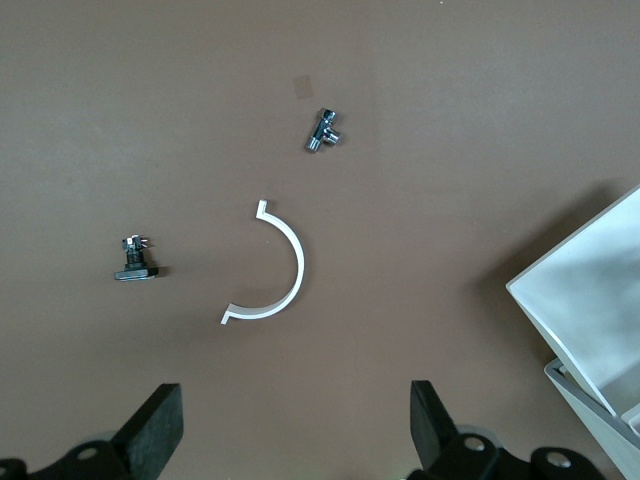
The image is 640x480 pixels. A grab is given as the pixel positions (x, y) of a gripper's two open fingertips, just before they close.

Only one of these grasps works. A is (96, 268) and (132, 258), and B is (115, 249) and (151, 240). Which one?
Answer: B

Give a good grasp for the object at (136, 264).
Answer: [[113, 263], [160, 255]]

